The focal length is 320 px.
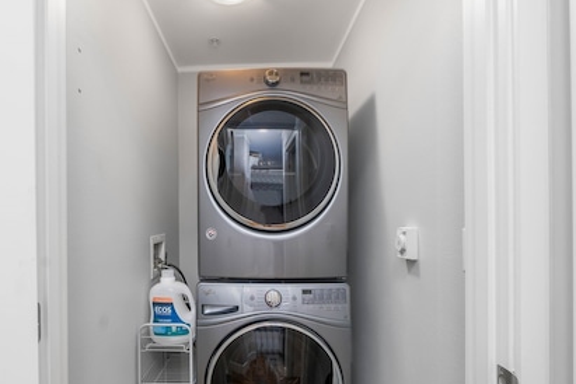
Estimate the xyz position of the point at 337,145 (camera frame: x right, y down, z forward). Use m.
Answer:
(0.20, -0.20, 1.52)

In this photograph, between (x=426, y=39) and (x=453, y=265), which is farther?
(x=426, y=39)

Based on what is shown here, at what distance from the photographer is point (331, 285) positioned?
1437 millimetres

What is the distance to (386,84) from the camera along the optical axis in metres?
1.46

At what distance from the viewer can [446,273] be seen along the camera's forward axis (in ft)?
3.20

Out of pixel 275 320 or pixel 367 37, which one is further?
pixel 367 37

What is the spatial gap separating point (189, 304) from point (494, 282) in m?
1.21

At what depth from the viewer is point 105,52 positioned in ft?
3.74

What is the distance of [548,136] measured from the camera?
0.65 meters

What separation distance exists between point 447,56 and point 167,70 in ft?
5.50

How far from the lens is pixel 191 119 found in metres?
2.38

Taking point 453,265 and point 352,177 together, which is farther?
point 352,177

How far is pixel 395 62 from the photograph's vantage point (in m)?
1.37

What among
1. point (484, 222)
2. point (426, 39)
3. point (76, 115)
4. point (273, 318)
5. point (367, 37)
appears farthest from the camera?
point (367, 37)

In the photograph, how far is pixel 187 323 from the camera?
4.46ft

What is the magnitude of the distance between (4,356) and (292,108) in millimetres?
1340

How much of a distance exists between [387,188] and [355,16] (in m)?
1.04

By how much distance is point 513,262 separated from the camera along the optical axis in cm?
67

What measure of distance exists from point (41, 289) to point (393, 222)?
3.94 feet

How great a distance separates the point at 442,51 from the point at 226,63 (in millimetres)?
1654

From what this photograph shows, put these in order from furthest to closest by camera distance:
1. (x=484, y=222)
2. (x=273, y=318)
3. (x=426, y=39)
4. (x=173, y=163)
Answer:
(x=173, y=163) > (x=273, y=318) > (x=426, y=39) > (x=484, y=222)

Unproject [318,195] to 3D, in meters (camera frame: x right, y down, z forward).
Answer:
(0.12, 0.02, 1.49)

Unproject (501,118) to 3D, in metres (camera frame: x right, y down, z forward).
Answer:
(0.40, -0.14, 0.71)
